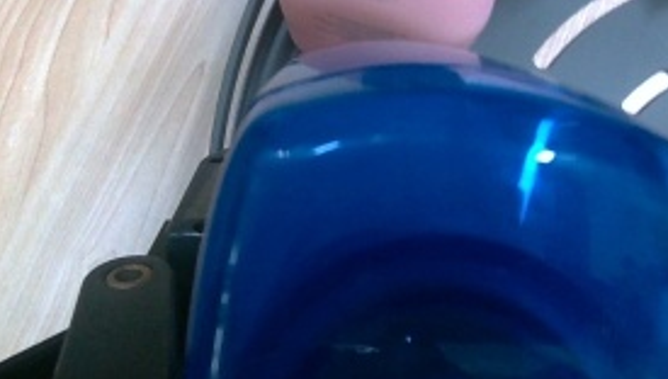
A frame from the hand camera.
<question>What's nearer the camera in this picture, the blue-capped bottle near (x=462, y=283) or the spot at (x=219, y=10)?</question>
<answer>I'd say the blue-capped bottle near (x=462, y=283).</answer>
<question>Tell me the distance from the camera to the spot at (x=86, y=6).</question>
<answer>Roughly 234 millimetres from the viewpoint.</answer>
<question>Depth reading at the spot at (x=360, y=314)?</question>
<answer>Around 68 millimetres.</answer>
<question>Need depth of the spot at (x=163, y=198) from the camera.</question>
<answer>Looks like 229 millimetres.</answer>
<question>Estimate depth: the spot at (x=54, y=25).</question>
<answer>The depth is 234 millimetres.</answer>
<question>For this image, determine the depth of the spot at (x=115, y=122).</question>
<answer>It's about 231 millimetres away.</answer>
